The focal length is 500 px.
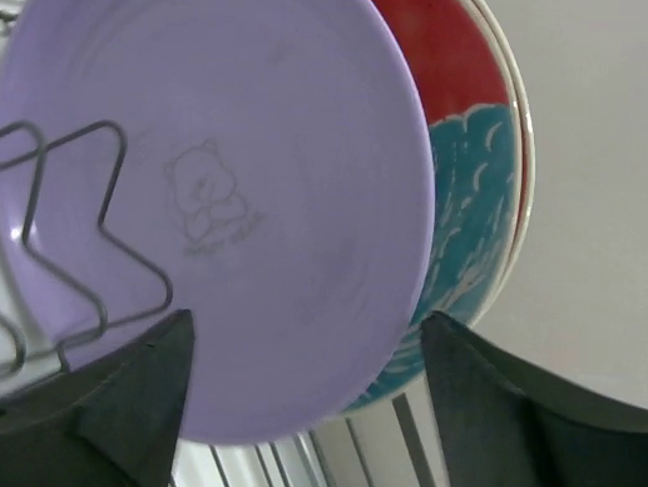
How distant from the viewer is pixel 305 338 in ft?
0.588

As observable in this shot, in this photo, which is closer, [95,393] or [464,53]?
[95,393]

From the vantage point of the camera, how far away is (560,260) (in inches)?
11.88

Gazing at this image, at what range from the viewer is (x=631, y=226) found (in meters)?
0.279

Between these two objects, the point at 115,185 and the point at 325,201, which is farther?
the point at 115,185

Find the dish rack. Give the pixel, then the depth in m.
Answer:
(103, 219), 0.211 m

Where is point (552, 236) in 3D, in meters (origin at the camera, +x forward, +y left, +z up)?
(0.300, -0.139, 0.004)

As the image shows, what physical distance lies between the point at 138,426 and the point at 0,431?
0.132ft

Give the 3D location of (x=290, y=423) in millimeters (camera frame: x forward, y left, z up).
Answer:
(176, 12, -65)

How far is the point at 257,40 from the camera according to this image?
17.2 cm

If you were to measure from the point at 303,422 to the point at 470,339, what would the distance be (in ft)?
0.270

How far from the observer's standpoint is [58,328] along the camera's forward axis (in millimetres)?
221

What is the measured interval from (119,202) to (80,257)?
0.032 m

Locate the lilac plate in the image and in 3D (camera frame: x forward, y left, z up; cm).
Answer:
(221, 180), at (19.3, 4.0, 2.5)

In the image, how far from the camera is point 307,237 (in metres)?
0.180

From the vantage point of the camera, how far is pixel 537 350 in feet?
1.066

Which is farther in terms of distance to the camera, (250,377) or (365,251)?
(250,377)

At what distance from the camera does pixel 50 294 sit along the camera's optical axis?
0.726 ft

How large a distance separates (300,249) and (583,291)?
207 millimetres
